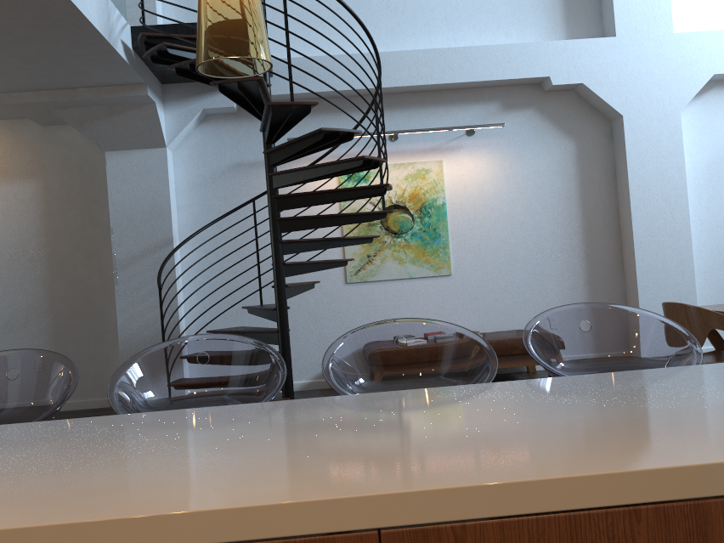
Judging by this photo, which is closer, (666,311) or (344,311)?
(666,311)

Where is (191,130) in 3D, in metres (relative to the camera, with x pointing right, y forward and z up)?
(-1.74, 7.65, 1.44)

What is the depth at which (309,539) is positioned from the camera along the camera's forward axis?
43.5 inches

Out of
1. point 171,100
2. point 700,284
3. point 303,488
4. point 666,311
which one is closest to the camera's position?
point 303,488

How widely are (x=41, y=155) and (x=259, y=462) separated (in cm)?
714

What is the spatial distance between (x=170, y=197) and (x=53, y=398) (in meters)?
5.23

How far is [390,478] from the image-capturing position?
1.18 meters

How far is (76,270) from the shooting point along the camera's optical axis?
763cm

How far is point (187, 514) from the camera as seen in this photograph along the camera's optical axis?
109 cm

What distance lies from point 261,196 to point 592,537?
633cm

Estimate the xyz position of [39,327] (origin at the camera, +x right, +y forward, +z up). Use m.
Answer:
(-3.27, 7.61, -0.57)

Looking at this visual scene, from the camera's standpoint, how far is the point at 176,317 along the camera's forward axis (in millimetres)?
7386

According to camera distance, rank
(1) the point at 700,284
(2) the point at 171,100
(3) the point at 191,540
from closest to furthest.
(3) the point at 191,540
(2) the point at 171,100
(1) the point at 700,284

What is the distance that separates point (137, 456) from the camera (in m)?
1.47

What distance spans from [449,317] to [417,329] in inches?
213

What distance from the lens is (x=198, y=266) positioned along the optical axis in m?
7.70

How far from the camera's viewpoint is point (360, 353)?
2.44 meters

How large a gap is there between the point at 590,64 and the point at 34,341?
20.6 feet

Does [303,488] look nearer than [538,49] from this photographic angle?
Yes

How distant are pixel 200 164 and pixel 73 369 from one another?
5.59 m

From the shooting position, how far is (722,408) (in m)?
1.50

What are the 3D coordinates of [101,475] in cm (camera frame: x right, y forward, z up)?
(-46, 134, -36)

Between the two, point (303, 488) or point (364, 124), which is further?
point (364, 124)
